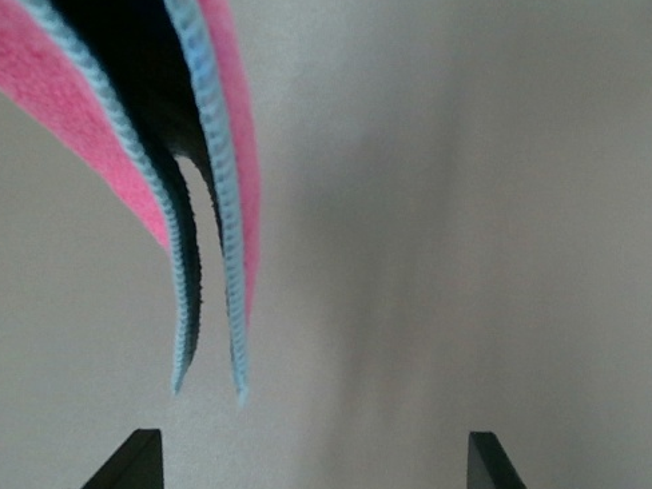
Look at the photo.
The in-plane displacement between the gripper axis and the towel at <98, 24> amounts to 0.04 m to the left and 0.11 m up.
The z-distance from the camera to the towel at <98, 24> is 0.10 m.
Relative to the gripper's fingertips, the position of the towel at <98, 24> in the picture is higher.
